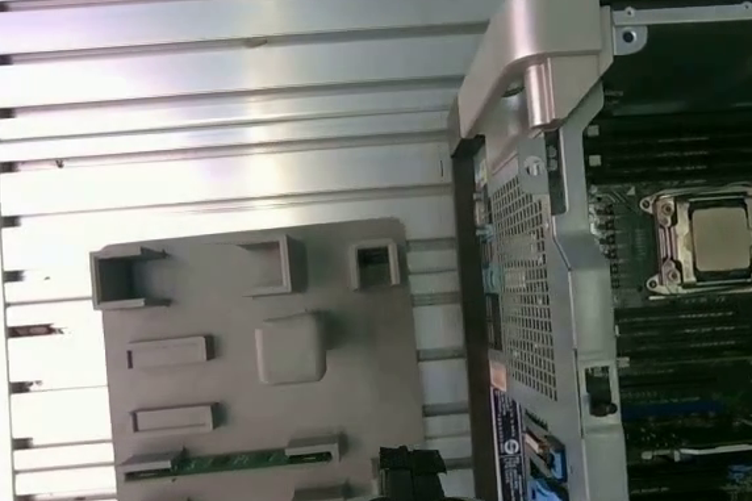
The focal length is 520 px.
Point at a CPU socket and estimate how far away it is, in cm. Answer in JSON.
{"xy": [715, 232], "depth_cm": 35.7}
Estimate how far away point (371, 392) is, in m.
0.37
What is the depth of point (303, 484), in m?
0.36
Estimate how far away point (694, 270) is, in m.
0.36
